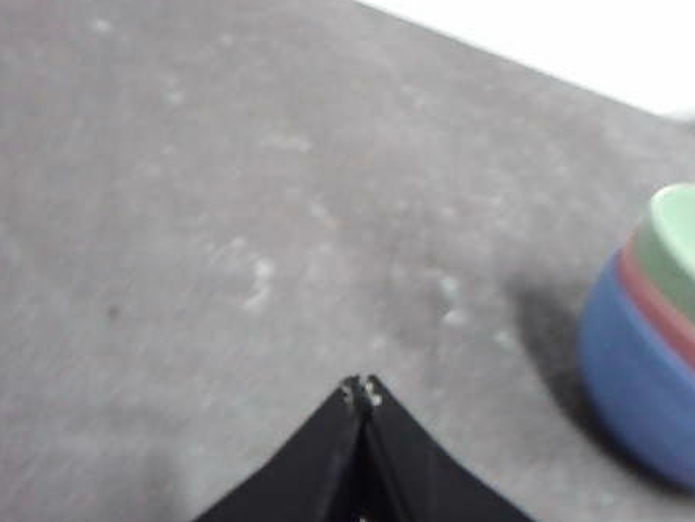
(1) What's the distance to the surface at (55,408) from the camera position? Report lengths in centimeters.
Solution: 25.0cm.
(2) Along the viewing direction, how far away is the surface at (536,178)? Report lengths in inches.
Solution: 25.1in.
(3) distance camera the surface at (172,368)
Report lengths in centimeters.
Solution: 28.5cm.
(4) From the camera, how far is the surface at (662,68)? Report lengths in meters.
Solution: 1.021m.
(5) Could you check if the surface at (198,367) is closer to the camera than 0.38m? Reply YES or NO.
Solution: YES.
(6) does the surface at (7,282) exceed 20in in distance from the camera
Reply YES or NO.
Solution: NO.
